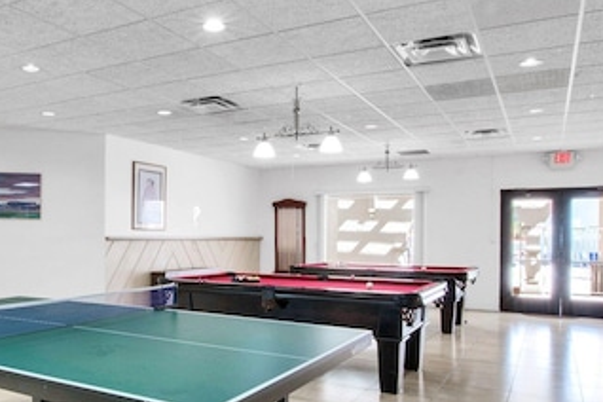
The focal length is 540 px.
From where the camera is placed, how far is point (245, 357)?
2.30m

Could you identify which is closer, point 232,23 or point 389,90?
point 232,23

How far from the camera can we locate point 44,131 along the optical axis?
7.38m

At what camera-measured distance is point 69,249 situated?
744 cm

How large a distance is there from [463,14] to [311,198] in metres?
8.21

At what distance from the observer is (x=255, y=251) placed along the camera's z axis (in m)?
12.1

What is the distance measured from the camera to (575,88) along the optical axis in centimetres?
588

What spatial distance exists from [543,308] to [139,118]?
7.72 metres

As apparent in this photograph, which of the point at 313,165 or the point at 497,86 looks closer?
the point at 497,86

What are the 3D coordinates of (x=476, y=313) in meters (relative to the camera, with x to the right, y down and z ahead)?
(3.02, 2.02, 10.00)

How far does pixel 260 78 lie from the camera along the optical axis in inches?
205

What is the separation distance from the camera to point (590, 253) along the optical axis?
32.8 ft

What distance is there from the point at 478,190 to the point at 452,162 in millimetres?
722

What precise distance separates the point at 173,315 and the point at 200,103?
325 centimetres

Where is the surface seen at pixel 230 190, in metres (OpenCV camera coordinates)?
(-1.55, -0.20, 11.36)

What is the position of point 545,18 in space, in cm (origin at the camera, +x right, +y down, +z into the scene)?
(160, -122, 399)

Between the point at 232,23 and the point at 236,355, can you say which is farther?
the point at 232,23

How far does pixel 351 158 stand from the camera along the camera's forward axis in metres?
10.6

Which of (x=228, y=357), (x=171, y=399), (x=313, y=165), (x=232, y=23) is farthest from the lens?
(x=313, y=165)

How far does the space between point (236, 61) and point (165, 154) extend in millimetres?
4909

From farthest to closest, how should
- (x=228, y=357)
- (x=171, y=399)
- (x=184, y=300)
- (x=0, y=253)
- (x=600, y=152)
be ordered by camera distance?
(x=600, y=152) → (x=0, y=253) → (x=184, y=300) → (x=228, y=357) → (x=171, y=399)

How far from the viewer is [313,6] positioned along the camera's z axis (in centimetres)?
366

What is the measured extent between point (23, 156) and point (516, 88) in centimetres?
619
